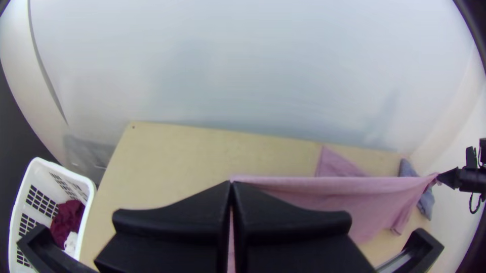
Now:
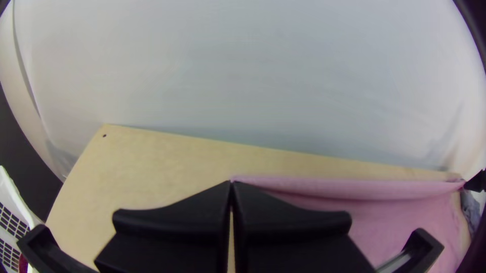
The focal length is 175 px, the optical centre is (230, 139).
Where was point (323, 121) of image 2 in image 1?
[246, 116]
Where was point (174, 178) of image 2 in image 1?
[175, 144]
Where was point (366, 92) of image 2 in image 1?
[270, 101]
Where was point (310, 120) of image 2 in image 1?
[239, 115]
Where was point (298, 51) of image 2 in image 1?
[228, 86]
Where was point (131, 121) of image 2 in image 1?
[148, 118]
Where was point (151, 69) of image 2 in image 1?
[161, 94]
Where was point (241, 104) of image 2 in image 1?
[204, 109]
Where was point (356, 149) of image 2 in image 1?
[273, 131]
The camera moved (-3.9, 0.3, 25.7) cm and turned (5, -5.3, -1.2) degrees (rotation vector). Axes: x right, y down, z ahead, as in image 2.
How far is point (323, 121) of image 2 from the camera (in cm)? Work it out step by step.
In image 1: (246, 116)
Lens distortion: too large to triangulate
Depth ~ 21.7 cm
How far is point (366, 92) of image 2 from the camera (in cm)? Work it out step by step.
In image 1: (270, 101)
Lens distortion: too large to triangulate
Depth ~ 17.7 cm
